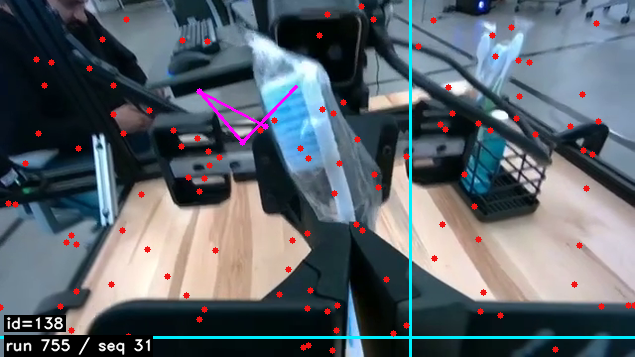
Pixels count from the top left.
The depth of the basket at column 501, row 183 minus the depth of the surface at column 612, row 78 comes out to -207.0cm.
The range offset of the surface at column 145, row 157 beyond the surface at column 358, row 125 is 47.5cm.
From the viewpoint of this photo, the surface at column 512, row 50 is 39.8cm away.
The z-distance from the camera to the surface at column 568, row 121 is 214.0cm.
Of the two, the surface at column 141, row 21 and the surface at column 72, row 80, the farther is the surface at column 141, row 21.
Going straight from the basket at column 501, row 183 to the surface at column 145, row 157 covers 63.4cm.
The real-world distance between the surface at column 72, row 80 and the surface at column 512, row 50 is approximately 62.3cm.
